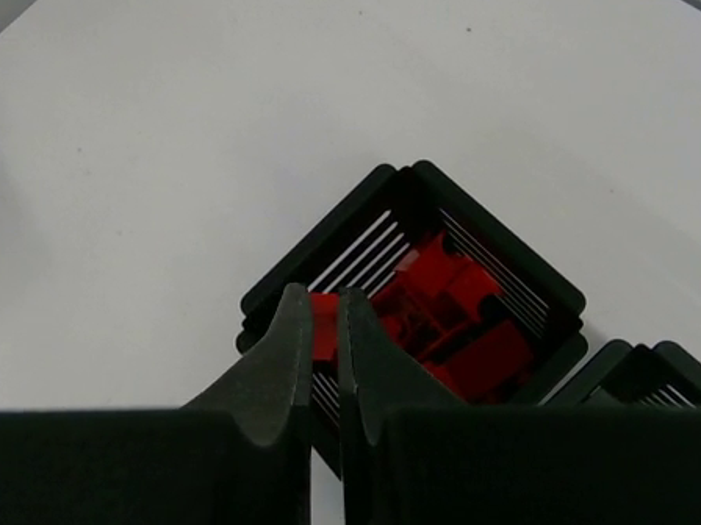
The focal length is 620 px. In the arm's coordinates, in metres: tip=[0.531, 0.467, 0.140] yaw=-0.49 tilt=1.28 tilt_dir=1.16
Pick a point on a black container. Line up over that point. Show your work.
Black container: pixel (398, 208)
Going straight down, the gripper lands at: (326, 301)
Gap right in the image ≈ 0.009 m
Gap up in the image ≈ 0.049 m
Image right, in the arm's axes = (cos(yaw), sin(yaw)) = (cos(-0.49), sin(-0.49)) = (0.882, -0.471)
Image up, in the arm's axes = (-sin(yaw), cos(yaw)) = (0.471, 0.882)
Move = gap right × image right + gap up × image up = 0.009 × (0.882, -0.471) + 0.049 × (0.471, 0.882) = (0.031, 0.039) m
Goal = tip + move = (0.531, 0.467) + (0.031, 0.039) = (0.562, 0.506) m
Length of the move = √(0.031² + 0.039²) = 0.050 m
Lined up to begin with (within 0.02 m)? 0.050 ≥ 0.02, so no
